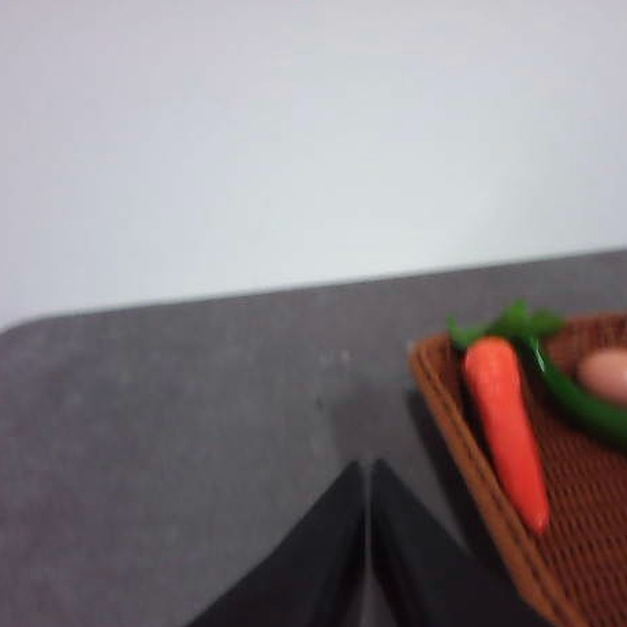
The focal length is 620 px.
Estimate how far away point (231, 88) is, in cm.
64.9
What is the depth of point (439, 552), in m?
0.09
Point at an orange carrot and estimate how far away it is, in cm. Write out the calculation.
Location: (492, 374)
Edge pixels: (488, 441), (532, 430)
Apparent size = sqrt((532 - 488)**2 + (441 - 430)**2) = 45 px
Actual size ~ 2.8 cm
Distance from the camera = focal length * actual size / apparent size = 620 * 2.8 / 45 = 38.6 cm
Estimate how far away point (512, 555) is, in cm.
26.5
